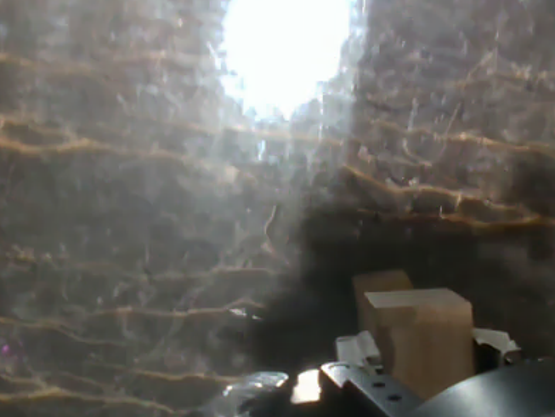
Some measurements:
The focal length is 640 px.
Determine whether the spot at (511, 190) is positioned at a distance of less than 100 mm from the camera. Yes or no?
no
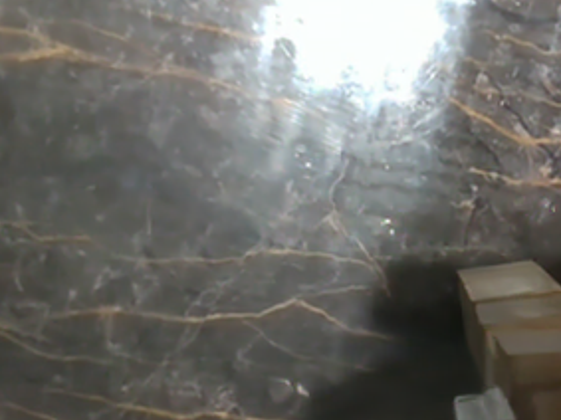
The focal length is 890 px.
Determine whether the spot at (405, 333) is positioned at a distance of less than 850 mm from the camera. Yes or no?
yes
